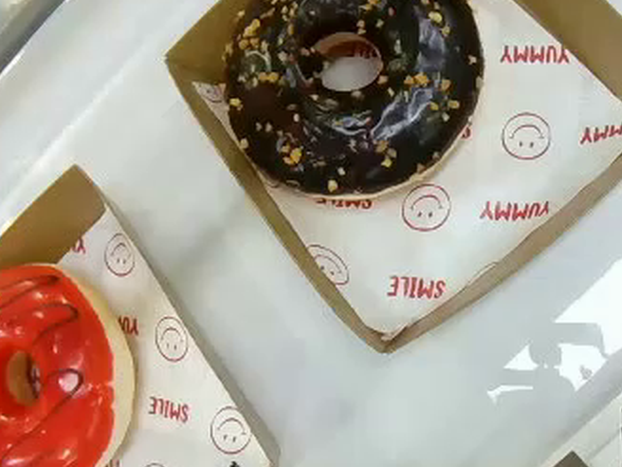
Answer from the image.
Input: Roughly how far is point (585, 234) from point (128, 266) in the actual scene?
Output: 6.8 inches
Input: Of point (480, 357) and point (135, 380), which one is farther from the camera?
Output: point (135, 380)
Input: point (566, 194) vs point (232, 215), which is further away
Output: point (232, 215)
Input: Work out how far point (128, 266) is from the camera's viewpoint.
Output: 10.5 inches
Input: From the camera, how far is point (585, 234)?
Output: 8.8 inches
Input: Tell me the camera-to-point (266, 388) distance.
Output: 9.9 inches
